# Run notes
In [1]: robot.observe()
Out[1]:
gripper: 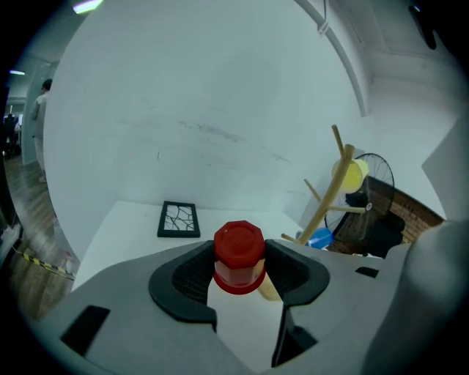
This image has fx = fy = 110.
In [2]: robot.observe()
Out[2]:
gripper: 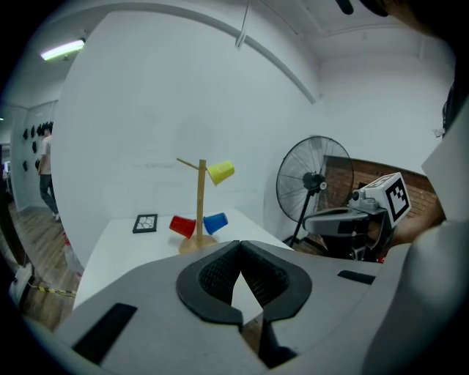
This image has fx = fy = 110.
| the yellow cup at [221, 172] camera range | 33.2 centimetres. |
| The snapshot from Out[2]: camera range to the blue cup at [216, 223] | 37.6 centimetres. |
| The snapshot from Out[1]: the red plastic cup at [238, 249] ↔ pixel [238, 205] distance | 41.5 centimetres. |
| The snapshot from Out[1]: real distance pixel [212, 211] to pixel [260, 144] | 33.0 centimetres. |
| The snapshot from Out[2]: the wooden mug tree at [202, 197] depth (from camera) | 34.9 centimetres. |
